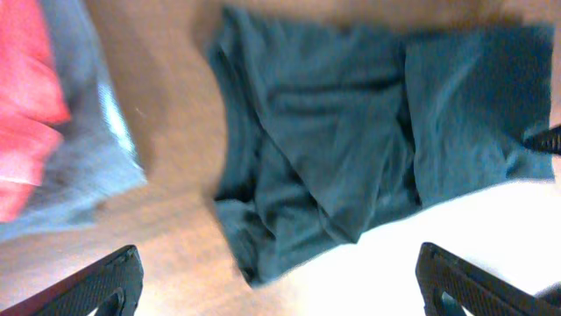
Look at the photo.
**Question:** how far left or right do the fingers have to go to be in line with the clothes at x=351, y=132
**Answer:** About 8.0 centimeters right.

**Question:** In the approach direction, what's the distance between the fingertips and the clothes at x=351, y=132?
**Answer:** Close to 23.1 centimeters.

